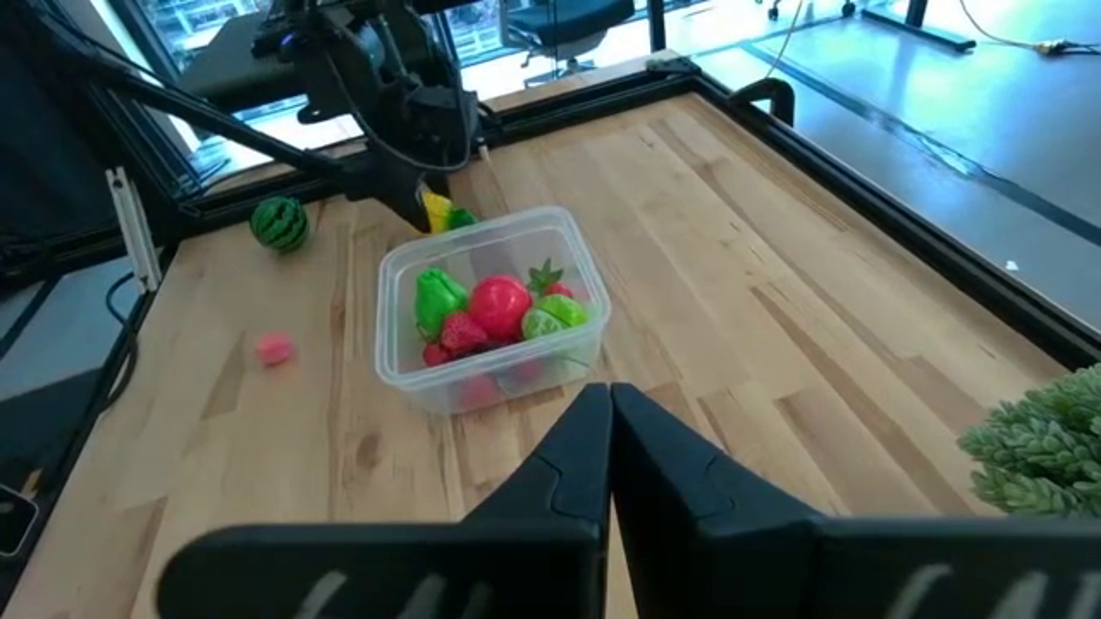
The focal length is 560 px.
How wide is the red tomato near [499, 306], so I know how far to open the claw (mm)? 47 millimetres
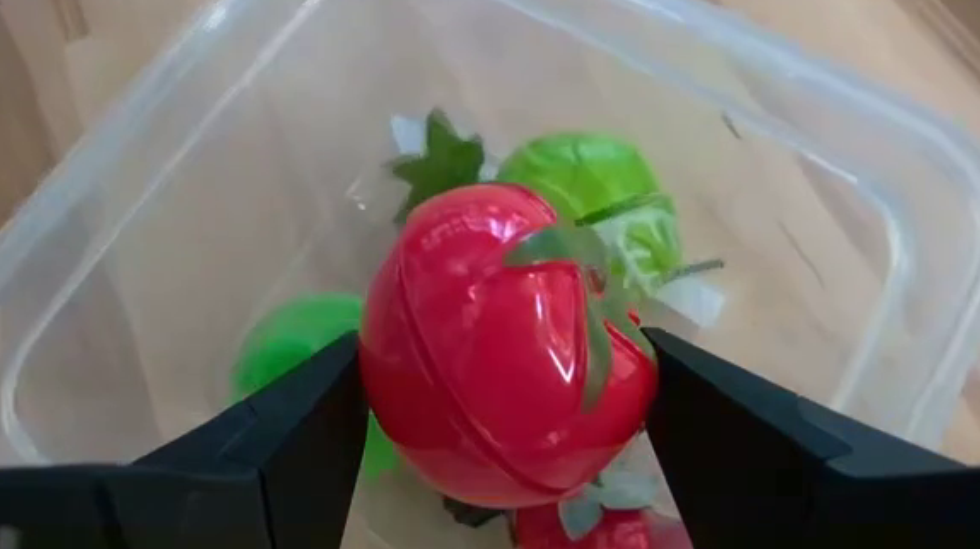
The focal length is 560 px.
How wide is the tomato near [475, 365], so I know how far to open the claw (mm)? 39 millimetres
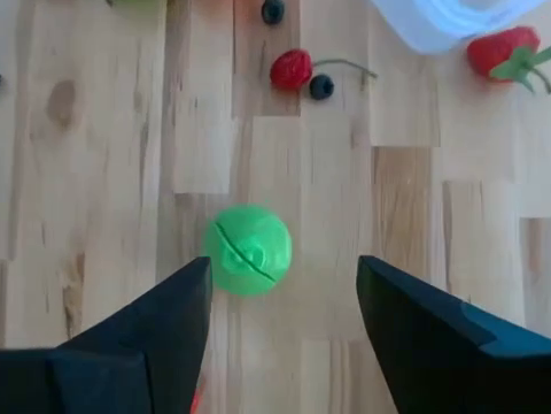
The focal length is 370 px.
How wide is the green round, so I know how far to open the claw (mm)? 45 millimetres
